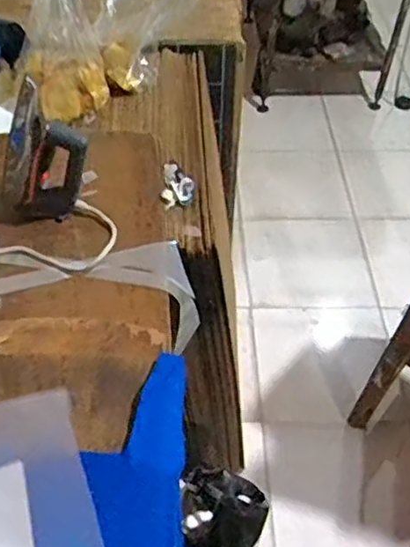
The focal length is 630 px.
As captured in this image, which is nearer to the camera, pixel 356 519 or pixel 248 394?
pixel 356 519

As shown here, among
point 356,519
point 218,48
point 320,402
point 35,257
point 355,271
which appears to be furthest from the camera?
point 355,271

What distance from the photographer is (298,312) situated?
1.947m

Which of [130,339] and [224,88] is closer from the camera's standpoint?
[130,339]

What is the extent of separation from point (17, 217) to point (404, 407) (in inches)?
48.05

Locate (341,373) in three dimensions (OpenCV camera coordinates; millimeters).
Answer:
(399, 294, 1826)

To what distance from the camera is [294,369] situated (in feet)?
5.861

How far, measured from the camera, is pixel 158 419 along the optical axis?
2.526 ft

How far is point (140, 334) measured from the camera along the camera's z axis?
84.4 centimetres

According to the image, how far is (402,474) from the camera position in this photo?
159.4 cm

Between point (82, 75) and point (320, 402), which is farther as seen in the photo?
point (320, 402)

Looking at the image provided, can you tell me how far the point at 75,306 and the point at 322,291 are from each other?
4.150ft

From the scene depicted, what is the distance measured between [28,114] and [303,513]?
106.8 centimetres

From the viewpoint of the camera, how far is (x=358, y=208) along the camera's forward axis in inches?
96.90

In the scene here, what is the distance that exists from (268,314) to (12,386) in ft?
4.032

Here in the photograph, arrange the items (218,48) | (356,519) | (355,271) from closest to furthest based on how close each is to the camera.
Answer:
(218,48) → (356,519) → (355,271)

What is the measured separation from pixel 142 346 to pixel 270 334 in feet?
3.664

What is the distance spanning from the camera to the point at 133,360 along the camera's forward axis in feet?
2.654

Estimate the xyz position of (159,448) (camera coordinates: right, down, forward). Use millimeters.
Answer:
(-55, 213, 747)

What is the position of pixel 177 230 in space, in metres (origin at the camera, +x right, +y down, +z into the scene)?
(-0.045, -0.068, 1.009)

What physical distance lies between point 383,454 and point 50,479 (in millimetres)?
1308

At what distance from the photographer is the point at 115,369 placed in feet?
2.619

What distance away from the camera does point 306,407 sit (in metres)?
1.681
